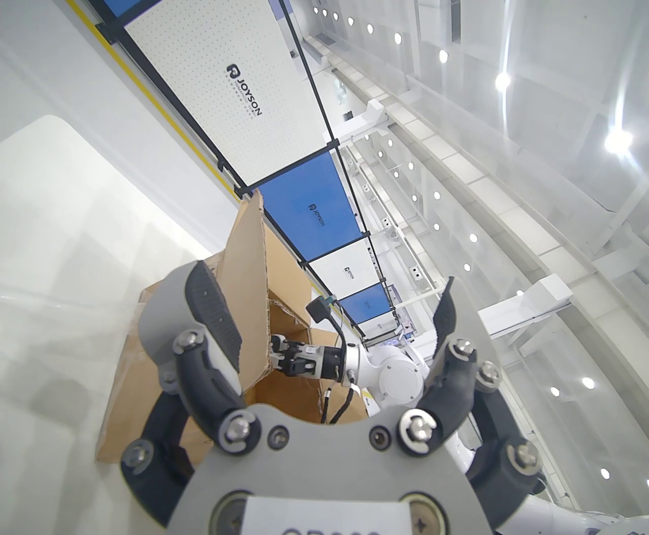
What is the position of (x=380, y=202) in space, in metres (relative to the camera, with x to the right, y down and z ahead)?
(2.187, -2.845, 10.545)

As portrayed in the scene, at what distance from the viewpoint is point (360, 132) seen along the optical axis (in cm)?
1017.3

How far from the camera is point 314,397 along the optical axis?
48.0 cm

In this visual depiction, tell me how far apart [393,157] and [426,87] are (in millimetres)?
2867

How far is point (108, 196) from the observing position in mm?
385

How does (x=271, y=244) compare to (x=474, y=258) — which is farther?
(x=474, y=258)

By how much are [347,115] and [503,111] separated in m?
6.102

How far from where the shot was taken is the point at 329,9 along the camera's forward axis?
10824 mm

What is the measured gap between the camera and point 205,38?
156.7 centimetres

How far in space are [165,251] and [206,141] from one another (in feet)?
6.832

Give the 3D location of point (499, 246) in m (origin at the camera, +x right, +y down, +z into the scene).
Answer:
(5.453, -0.664, 7.677)

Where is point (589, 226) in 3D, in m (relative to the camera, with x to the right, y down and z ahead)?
(7.176, -1.146, 6.175)

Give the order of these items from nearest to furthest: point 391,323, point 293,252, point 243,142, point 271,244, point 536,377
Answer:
point 271,244 < point 243,142 < point 293,252 < point 391,323 < point 536,377

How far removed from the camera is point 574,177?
620.2 centimetres

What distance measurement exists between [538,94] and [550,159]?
1.865 meters

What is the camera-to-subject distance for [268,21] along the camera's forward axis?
5.204 feet

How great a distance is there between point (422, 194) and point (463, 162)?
1.943 metres

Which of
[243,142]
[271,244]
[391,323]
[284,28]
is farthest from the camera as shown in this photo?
[391,323]

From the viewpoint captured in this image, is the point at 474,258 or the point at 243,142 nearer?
the point at 243,142

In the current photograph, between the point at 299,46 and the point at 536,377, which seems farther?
the point at 536,377

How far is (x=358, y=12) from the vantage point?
10.119 m

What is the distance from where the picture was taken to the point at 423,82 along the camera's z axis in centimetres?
932.6

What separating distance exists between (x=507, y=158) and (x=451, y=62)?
4.160m
